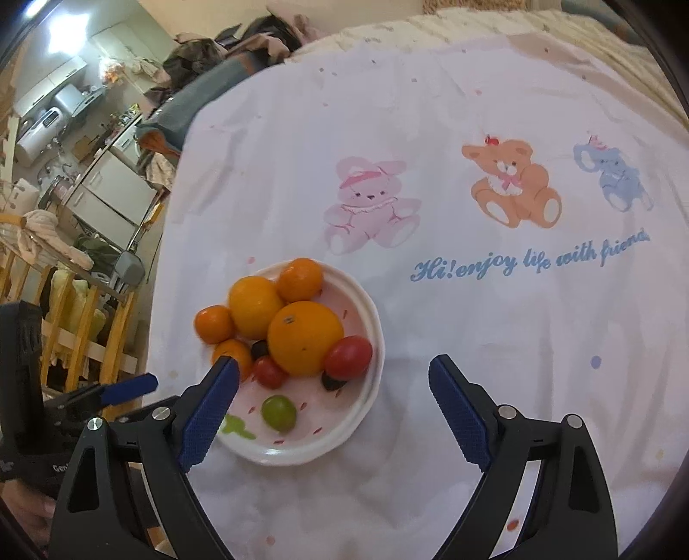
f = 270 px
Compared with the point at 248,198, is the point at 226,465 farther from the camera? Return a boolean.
False
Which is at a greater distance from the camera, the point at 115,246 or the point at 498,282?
point at 115,246
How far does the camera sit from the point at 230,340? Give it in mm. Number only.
249
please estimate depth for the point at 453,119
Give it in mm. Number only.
287
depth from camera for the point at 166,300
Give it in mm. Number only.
328
